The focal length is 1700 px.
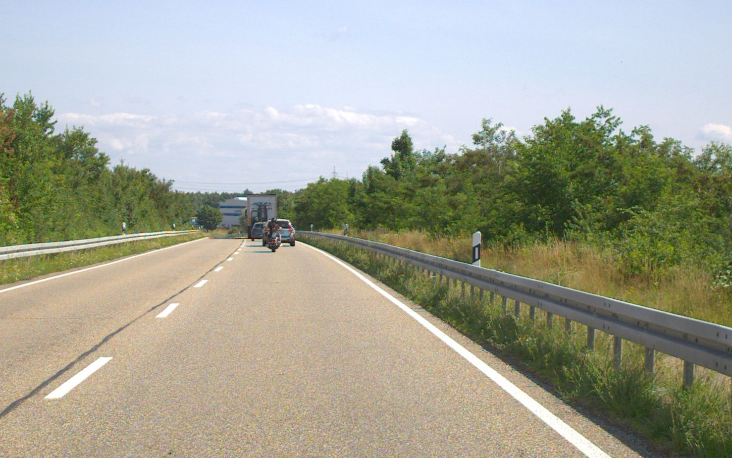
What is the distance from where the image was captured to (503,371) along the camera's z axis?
16454mm

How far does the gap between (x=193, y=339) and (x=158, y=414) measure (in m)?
7.73

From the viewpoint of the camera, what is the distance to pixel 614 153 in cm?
4623

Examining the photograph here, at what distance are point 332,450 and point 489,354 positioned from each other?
7.59 metres

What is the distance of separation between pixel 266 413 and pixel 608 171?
35.0m

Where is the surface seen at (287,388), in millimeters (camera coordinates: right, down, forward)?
(-684, 1378, 14698)

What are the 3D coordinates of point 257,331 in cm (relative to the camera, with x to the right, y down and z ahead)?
(-139, 131, 2178)

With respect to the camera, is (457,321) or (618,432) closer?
(618,432)

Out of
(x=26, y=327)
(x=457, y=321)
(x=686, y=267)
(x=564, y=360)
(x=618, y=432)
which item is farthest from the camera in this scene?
(x=686, y=267)

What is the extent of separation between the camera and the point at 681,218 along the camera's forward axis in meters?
38.4

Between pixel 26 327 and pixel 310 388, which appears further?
pixel 26 327

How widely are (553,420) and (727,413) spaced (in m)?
1.40

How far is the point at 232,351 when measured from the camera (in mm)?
18883

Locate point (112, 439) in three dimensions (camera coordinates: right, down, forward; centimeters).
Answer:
(-170, 140, 1134)

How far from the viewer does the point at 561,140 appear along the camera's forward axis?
206 feet

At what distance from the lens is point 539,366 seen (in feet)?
54.2

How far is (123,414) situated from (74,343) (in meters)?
6.98

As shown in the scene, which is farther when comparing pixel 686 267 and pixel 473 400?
pixel 686 267

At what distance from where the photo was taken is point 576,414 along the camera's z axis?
508 inches

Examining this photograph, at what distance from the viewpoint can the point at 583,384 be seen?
1420 cm

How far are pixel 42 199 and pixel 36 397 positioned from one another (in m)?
48.7

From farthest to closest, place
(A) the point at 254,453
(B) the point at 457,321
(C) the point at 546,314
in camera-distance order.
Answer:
(B) the point at 457,321 > (C) the point at 546,314 > (A) the point at 254,453

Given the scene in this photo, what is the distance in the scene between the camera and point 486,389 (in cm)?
1474
